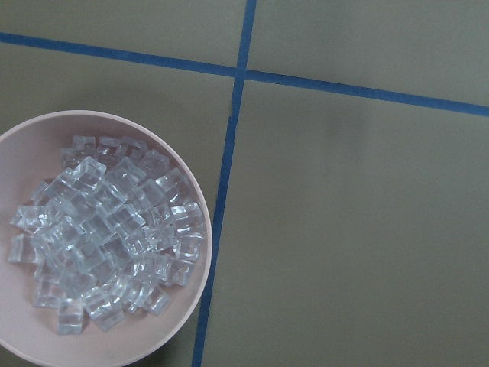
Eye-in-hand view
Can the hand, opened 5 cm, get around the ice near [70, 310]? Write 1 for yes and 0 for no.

1

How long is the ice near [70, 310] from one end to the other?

Best guess, 3.0 cm.

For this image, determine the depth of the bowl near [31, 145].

Estimated at 29.4 cm.

